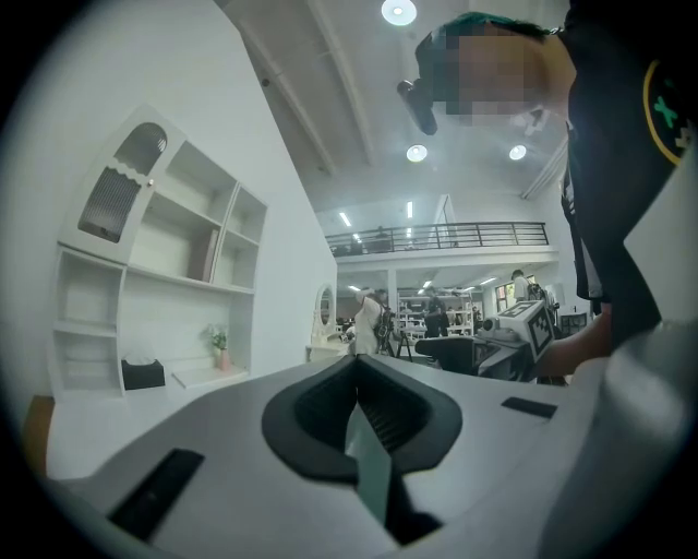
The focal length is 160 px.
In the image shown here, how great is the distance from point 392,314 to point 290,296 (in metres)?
1.43

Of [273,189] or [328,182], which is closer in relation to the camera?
[273,189]

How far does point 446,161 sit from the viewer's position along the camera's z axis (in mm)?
4190

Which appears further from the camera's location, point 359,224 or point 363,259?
point 359,224

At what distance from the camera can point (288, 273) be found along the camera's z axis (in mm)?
1730

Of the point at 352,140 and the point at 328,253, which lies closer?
the point at 328,253

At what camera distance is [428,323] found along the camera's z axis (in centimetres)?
388.0

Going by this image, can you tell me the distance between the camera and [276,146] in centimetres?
148.0

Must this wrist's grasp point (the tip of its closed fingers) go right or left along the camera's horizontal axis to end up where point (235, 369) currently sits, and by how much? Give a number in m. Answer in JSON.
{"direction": "left", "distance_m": 0.740}

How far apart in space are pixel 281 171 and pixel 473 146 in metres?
5.64

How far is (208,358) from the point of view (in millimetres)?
773

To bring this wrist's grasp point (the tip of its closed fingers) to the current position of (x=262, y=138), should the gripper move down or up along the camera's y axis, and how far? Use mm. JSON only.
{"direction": "up", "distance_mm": 1431}

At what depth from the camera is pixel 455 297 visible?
4.28 m

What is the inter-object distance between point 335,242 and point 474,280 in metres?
5.19

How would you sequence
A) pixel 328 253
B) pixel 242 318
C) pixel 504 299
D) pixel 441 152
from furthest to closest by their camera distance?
pixel 504 299 > pixel 441 152 > pixel 328 253 > pixel 242 318

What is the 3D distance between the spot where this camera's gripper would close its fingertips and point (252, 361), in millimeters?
1109

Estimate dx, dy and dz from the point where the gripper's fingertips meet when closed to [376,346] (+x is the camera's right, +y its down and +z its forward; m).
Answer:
(0.343, 0.935, 2.056)

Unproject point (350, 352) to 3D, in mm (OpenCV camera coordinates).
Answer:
(-12, 1059, 2151)

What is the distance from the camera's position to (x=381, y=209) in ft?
18.47

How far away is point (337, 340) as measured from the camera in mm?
2341

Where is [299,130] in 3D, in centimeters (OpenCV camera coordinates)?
(-165.1, -459.8, 409.2)

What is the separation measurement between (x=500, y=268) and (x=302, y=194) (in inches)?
224.32

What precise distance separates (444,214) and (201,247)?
6554mm

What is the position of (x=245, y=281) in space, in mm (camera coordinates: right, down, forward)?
(-703, 38, 989)

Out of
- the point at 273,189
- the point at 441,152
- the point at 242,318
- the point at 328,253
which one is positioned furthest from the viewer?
the point at 441,152

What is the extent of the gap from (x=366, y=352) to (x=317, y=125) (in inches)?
239.68

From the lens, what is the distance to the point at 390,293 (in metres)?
4.63
